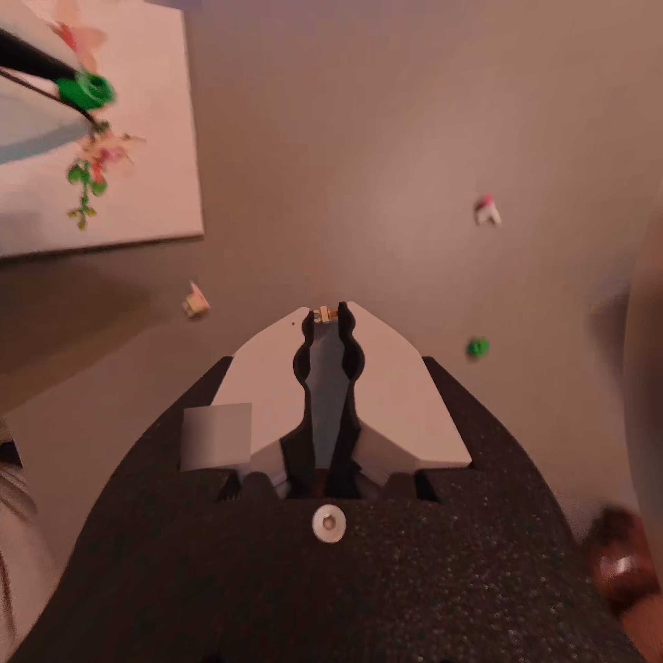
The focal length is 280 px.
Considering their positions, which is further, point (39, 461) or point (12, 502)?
point (12, 502)

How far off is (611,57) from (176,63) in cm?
25.5

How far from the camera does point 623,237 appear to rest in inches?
6.15

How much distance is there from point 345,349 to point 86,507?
0.17 meters

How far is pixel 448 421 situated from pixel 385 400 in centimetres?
1.7

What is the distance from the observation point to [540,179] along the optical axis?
159 millimetres

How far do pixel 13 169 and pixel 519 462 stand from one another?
0.27 meters

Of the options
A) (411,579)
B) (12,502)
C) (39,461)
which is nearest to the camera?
(411,579)

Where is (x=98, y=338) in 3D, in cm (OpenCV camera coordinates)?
(-12.8, 0.4, 15.3)

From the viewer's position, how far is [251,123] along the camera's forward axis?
0.532ft

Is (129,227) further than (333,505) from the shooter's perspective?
Yes

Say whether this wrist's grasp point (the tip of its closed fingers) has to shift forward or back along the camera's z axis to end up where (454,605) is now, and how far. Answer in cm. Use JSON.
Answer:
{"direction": "back", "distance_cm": 10.3}

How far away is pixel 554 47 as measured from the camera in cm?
16.4

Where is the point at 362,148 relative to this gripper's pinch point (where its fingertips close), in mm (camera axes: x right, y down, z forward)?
(19, -96, 18)

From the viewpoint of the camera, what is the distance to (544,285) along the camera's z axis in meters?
0.15

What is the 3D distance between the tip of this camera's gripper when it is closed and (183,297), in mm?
82

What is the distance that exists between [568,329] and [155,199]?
24.1 cm

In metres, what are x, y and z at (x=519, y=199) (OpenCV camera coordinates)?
(0.107, -0.075, 0.158)

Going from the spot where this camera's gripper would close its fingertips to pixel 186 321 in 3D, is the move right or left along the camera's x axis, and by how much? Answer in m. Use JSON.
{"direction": "left", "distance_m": 0.079}

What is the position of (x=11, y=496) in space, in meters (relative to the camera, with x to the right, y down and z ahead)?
(-0.222, 0.115, 0.194)

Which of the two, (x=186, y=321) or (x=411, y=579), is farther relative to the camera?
(x=186, y=321)

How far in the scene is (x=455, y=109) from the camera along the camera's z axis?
0.532 feet

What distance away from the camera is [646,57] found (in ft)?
0.54

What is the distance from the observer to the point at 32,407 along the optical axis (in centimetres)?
15.0

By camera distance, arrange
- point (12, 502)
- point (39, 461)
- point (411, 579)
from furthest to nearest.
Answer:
point (12, 502) → point (39, 461) → point (411, 579)

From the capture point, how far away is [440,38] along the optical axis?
0.542 ft

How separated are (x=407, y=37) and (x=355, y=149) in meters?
0.08
